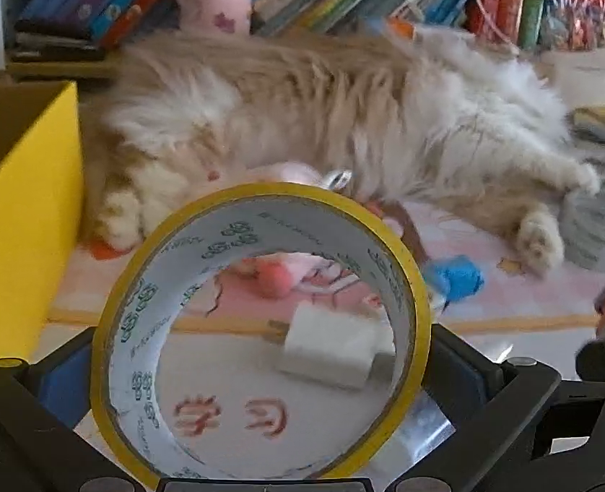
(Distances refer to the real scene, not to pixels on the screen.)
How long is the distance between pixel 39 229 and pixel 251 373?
14.8 centimetres

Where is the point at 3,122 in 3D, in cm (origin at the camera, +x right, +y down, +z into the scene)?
(-21.3, -8.5, 33.5)

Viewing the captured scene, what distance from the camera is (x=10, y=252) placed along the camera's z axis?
0.797ft

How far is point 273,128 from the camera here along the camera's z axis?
445mm

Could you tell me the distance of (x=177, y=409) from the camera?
0.272m

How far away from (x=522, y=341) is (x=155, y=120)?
0.324 m

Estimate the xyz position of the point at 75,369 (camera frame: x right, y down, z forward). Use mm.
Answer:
(-50, 28, 110)

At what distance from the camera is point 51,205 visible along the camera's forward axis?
30.8 centimetres

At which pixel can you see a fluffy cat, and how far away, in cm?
[338,116], 44.4 cm

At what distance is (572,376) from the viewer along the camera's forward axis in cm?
32.0

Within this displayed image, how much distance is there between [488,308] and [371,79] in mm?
220

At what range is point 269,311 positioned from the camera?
345 millimetres

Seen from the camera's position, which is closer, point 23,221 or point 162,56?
point 23,221

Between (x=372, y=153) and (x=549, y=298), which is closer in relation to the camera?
(x=549, y=298)

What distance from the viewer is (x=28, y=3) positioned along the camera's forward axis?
0.592 meters

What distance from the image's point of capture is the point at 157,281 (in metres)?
0.129

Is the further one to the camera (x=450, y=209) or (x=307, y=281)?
(x=450, y=209)

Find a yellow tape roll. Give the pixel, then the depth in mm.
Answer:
(266, 228), 136 mm

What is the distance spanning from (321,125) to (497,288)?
0.643 feet
